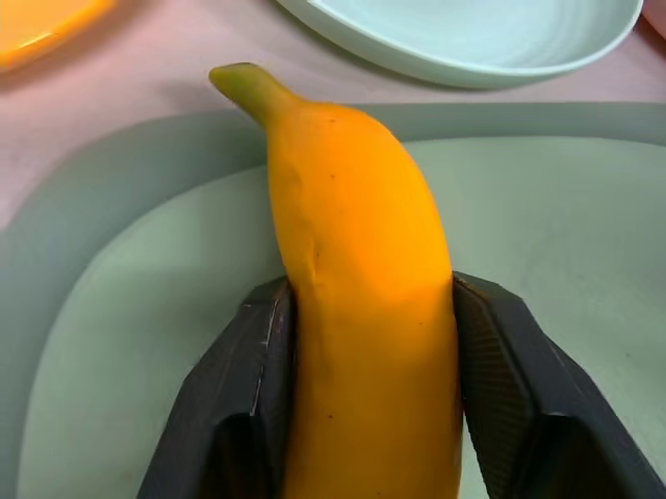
Query: The point at (289, 448) — depth? Answer in cm. Number only.
Result: 7.9
Query: Give the depth of the point at (517, 29) relative to the camera. Answer in cm. Number only.
Result: 18.5
Query: Give me the depth of the point at (570, 379). Answer in cm. Number only.
Result: 6.3
Query: Compute the depth of the point at (190, 63) in camera coordinates. Answer in cm. Number only.
Result: 13.8
Query: I want to know how far the point at (558, 288) is from the camera. Answer in cm. Number only.
Result: 14.0
Query: In terms of distance from the camera, does the point at (389, 104) exceed the point at (10, 162)?
Result: Yes.
